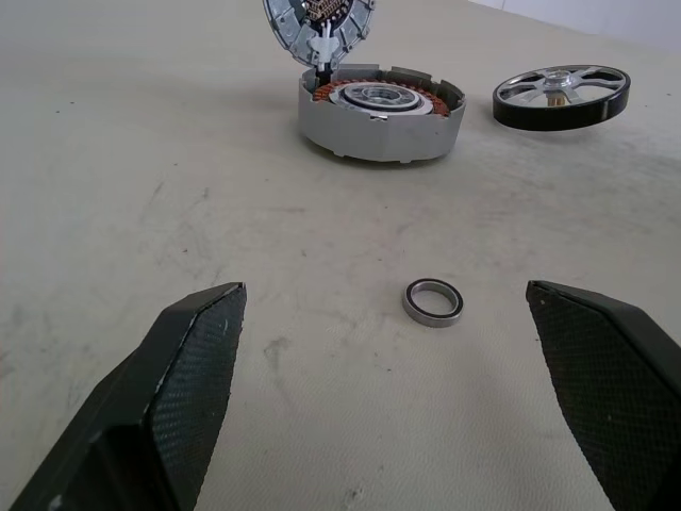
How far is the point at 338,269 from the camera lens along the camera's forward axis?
0.155m

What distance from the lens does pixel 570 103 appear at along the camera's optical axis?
270 mm

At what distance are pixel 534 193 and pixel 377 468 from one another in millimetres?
166

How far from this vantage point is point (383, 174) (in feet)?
0.707

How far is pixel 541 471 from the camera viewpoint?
0.099 metres

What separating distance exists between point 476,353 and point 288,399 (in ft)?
0.191

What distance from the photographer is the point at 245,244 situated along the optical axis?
0.532 feet

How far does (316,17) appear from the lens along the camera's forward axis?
235mm

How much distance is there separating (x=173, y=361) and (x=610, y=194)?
23.1cm

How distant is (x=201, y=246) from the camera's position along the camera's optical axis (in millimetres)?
159

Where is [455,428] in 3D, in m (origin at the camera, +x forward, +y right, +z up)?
(0.109, 0.029, -0.044)

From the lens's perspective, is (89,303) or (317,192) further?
(317,192)

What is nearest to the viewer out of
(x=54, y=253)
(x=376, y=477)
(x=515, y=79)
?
(x=376, y=477)

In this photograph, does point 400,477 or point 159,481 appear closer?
point 159,481

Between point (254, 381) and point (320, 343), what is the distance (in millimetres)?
23

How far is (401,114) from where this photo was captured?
216 mm

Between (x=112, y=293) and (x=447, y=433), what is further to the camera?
(x=112, y=293)

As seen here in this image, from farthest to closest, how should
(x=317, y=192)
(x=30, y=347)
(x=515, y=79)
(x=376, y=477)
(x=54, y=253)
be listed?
(x=515, y=79), (x=317, y=192), (x=54, y=253), (x=30, y=347), (x=376, y=477)

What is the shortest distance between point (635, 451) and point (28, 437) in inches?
5.01

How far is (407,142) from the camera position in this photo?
0.212m

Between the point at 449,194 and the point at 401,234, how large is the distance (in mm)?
46

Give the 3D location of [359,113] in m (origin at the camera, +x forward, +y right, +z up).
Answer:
(0.205, 0.007, 0.071)

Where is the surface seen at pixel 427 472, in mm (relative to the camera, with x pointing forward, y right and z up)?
(100, 20, -51)
